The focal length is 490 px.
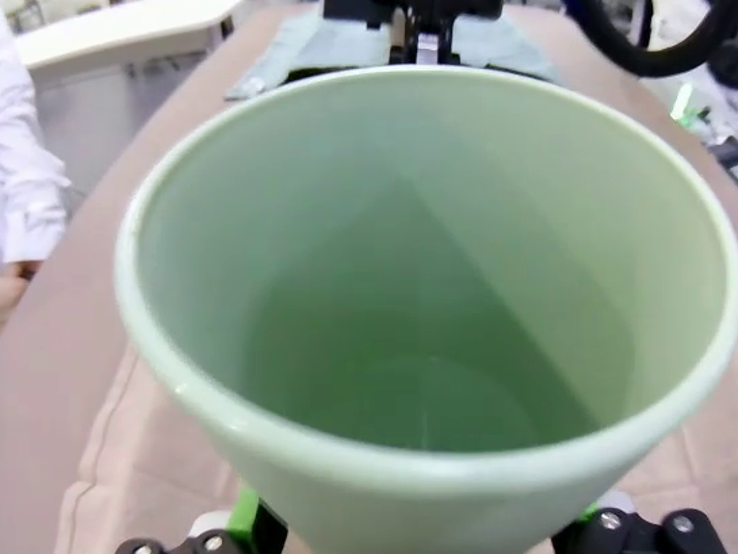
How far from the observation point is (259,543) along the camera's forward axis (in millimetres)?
96

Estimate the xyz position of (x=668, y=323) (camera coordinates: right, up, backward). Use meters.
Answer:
(0.053, -0.008, -0.076)

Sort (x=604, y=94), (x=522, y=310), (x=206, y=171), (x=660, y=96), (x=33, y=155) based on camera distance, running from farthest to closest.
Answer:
1. (x=660, y=96)
2. (x=604, y=94)
3. (x=33, y=155)
4. (x=522, y=310)
5. (x=206, y=171)

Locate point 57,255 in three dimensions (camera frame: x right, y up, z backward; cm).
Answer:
(-23.4, 1.8, -32.0)

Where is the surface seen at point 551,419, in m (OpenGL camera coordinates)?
(0.049, -0.038, -0.123)

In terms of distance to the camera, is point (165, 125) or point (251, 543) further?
point (165, 125)

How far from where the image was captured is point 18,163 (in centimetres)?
41.7

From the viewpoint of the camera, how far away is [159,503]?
0.589 feet

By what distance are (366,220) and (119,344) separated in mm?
203

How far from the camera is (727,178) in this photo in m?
0.382

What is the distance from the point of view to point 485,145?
0.361 ft

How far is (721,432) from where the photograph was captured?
0.184 m

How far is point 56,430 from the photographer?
21.4 centimetres

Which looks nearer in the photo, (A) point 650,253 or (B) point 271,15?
(A) point 650,253

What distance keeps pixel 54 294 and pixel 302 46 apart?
1.411 ft

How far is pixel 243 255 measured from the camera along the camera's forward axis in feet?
0.346

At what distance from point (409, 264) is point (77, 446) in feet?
0.644

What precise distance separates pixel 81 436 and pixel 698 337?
0.257m

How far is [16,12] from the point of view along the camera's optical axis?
4235 millimetres

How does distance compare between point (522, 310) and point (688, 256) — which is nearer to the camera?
point (688, 256)

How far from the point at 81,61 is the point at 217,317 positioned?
1195mm

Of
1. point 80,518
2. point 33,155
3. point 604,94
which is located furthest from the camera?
point 604,94
